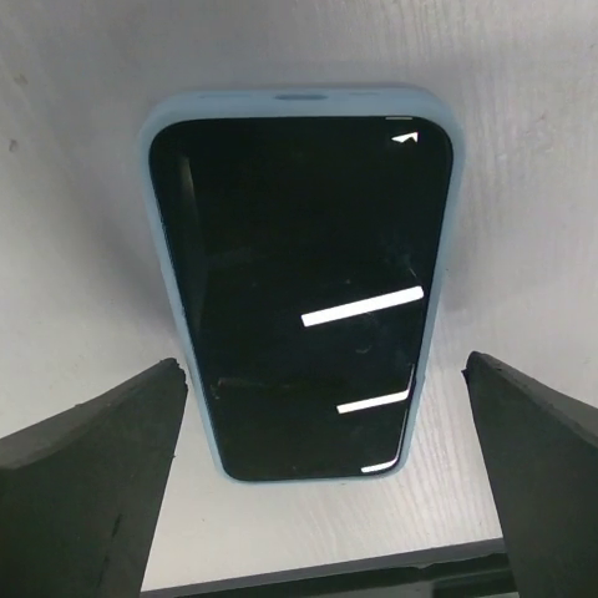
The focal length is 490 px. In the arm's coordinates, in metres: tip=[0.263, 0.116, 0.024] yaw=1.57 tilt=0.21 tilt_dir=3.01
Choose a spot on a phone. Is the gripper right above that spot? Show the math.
Phone: at (304, 280)
Going straight down, the gripper lands at: (325, 359)
Gap right in the image ≈ -0.005 m
Gap up in the image ≈ 0.030 m
Image right, in the arm's axes = (cos(yaw), sin(yaw)) = (cos(1.57), sin(1.57)) = (0.001, 1.000)
Image up, in the arm's axes = (-sin(yaw), cos(yaw)) = (-1.000, 0.001)
Move = gap right × image right + gap up × image up = -0.005 × (0.001, 1.000) + 0.030 × (-1.000, 0.001) = (-0.030, -0.005) m
New position = tip + move = (0.263, 0.116) + (-0.030, -0.005) = (0.233, 0.111) m
Length of the move = √((-0.030)² + (-0.005)²) = 0.030 m
Lined up (within 0.02 m)? 0.030 ≥ 0.02, so no
